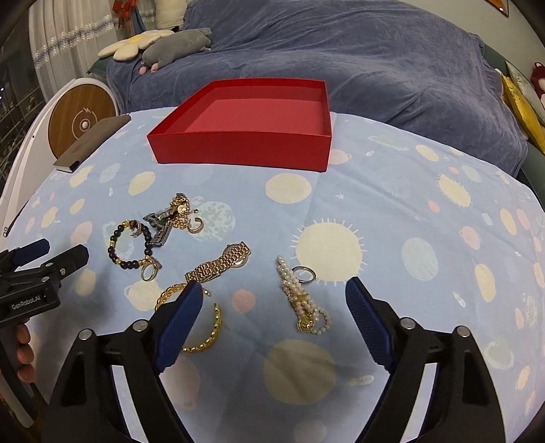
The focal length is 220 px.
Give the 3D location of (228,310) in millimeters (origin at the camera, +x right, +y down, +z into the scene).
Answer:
(-34, 69, 156)

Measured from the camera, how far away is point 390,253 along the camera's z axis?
0.180m

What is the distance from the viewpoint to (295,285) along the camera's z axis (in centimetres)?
15.6

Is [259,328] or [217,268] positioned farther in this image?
[217,268]

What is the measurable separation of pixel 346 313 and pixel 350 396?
2.66 inches

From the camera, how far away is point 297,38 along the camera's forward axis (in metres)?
0.805

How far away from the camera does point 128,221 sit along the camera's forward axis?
211 mm

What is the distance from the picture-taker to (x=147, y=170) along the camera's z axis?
0.893ft

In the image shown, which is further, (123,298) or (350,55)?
(350,55)

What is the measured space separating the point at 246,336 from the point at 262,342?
12 millimetres

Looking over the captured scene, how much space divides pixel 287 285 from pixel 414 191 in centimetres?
19.9

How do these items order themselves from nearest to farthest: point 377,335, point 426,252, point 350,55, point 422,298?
1. point 377,335
2. point 422,298
3. point 426,252
4. point 350,55

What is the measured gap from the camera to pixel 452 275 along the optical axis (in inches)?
6.21

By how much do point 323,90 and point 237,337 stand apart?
40.8cm

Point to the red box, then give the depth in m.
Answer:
[244,133], 0.225 m

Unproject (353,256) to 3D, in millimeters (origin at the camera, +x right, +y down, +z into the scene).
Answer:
(72, 31, 181)

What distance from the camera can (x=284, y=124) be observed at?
32.5 cm

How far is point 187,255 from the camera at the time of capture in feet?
0.616
